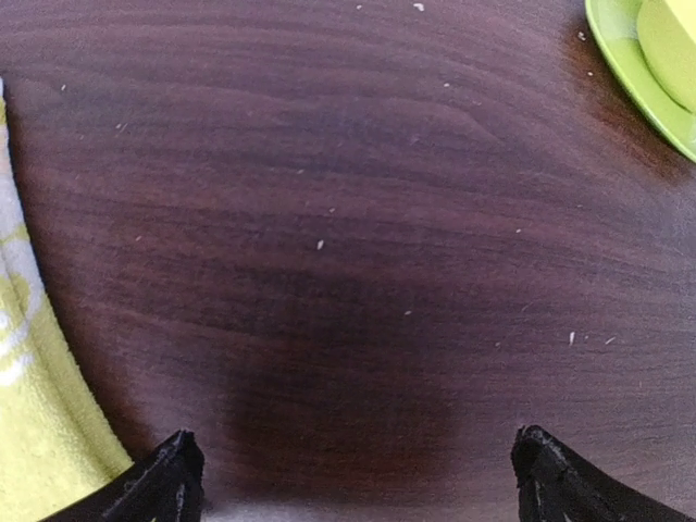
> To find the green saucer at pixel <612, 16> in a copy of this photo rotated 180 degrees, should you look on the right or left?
left
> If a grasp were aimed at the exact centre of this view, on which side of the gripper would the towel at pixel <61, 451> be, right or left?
left
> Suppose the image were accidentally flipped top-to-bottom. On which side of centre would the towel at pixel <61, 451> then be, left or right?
left
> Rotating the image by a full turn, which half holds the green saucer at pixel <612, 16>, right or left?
right
